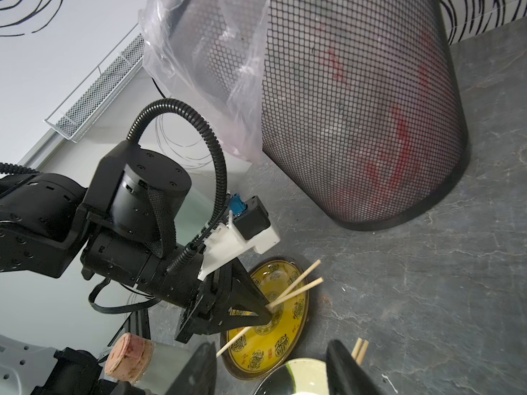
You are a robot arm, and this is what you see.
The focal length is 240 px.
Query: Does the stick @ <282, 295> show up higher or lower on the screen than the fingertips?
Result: higher
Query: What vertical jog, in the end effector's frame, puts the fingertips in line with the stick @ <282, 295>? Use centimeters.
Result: 12.6 cm down
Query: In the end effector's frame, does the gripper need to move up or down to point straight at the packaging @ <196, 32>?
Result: up
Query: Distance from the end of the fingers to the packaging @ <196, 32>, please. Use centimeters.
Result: around 17.6 cm
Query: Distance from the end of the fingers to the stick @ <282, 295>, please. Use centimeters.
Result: around 20.4 cm
